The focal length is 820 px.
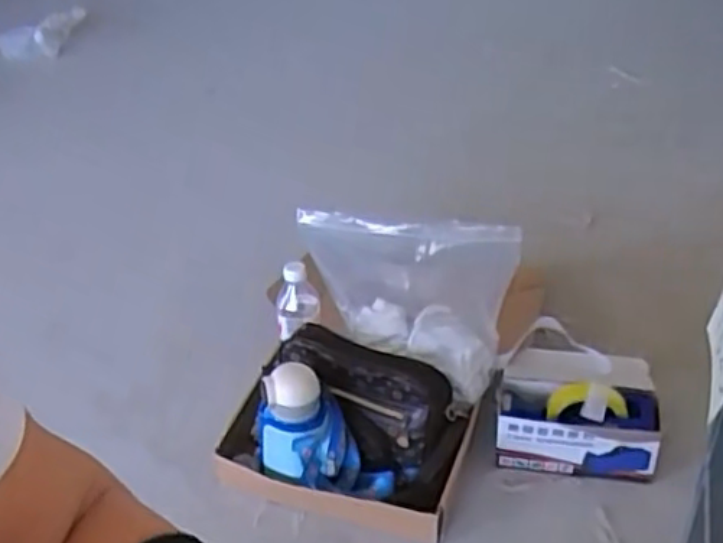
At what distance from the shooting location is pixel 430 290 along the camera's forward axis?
115.2cm

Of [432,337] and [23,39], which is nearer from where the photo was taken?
[432,337]

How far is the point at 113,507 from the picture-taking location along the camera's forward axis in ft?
0.990

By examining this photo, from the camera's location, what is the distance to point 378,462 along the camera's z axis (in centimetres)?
110.3

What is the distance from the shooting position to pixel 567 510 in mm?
1103

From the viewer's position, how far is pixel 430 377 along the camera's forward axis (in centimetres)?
111.1

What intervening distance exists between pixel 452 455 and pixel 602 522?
0.212 m

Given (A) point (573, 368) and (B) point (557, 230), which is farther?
(B) point (557, 230)

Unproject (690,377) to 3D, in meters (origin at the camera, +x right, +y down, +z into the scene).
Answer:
(0.491, 0.159, 1.248)

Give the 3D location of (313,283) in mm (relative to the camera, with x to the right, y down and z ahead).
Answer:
(-73, 19, 1256)

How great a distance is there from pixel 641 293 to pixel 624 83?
854 mm

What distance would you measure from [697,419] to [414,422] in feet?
1.441

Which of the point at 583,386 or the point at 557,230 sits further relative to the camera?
the point at 557,230

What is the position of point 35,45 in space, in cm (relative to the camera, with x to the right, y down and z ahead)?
(-100.6, -69.6, 249.1)

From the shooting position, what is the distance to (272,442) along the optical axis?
1.045 m

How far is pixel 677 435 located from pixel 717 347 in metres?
0.521

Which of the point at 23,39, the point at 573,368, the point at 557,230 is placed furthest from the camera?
the point at 23,39

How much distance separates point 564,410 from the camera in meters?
1.088

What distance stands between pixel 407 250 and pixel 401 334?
0.137 m

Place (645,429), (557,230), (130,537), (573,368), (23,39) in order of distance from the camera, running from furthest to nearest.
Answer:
(23,39)
(557,230)
(573,368)
(645,429)
(130,537)

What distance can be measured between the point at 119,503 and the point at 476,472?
91.5 cm

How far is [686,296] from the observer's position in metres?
1.482

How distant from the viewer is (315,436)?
1045mm
